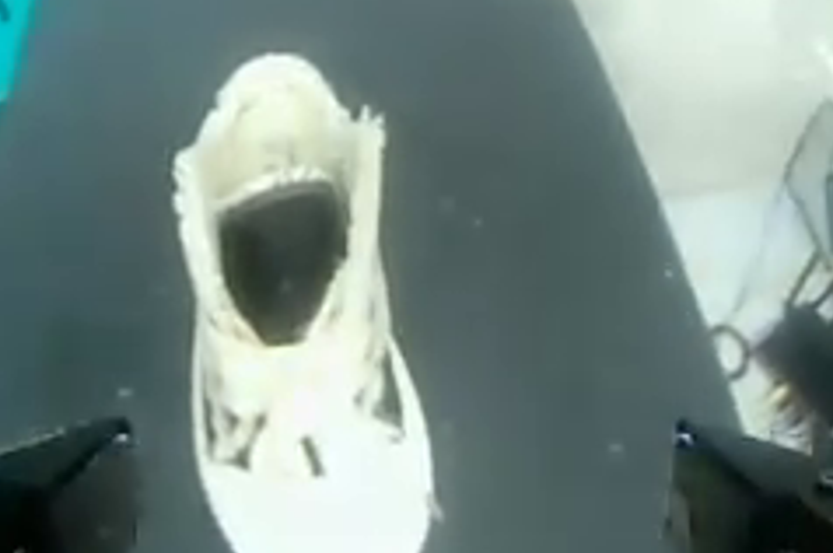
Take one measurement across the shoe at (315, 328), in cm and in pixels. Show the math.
Real size ≈ 7.4 cm
Edge pixels: (194, 343), (385, 321)
Apparent size = √((385 - 194)² + (343 - 321)²) = 192 px
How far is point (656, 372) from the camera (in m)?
0.329
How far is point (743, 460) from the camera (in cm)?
8.3
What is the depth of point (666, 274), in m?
0.358
